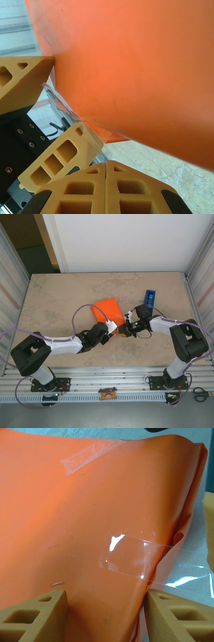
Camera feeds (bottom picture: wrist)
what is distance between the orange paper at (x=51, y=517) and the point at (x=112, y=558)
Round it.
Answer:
0.05 meters.
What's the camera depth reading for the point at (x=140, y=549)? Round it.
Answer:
0.09 meters.
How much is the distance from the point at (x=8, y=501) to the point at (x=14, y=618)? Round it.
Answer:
0.10 meters.
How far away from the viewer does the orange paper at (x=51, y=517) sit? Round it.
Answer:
0.12 meters.
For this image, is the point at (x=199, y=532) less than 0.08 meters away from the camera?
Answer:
No.
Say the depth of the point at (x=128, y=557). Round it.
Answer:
0.09 meters.
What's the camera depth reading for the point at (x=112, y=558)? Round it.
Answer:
0.09 meters.
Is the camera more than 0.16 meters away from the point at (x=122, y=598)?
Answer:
No.
